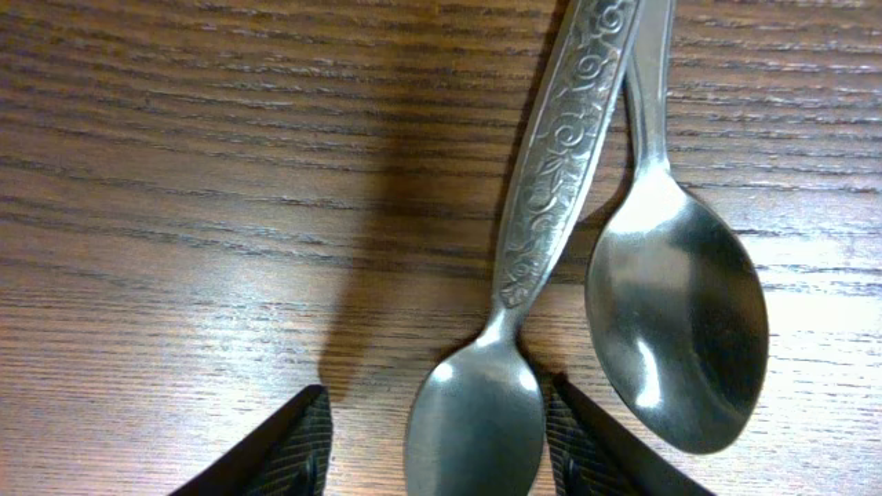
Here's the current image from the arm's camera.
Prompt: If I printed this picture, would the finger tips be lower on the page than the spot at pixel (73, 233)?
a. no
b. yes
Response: b

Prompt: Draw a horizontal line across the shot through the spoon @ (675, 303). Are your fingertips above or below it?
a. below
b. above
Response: a

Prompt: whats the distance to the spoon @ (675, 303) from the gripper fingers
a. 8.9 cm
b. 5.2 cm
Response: b

